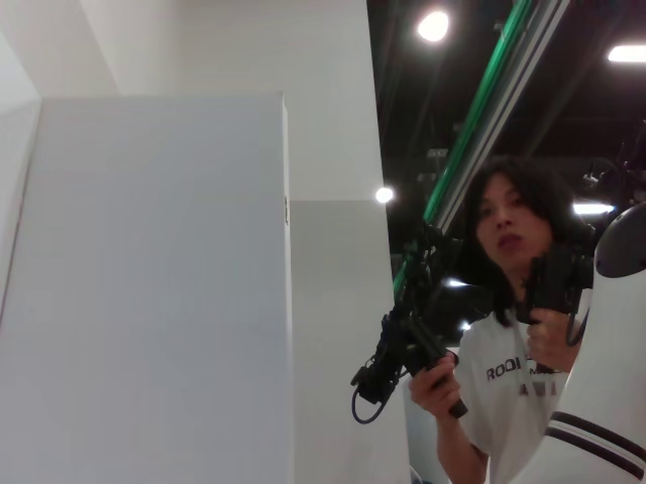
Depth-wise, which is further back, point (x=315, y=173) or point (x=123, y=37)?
point (x=315, y=173)

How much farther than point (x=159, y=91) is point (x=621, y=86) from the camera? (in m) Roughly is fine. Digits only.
2.0

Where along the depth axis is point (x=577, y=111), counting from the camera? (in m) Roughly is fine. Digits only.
4.3

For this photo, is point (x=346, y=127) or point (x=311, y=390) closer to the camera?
point (x=311, y=390)

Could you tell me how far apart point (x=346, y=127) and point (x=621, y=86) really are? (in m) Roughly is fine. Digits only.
2.7

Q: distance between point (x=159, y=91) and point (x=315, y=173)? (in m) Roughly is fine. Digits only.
0.6

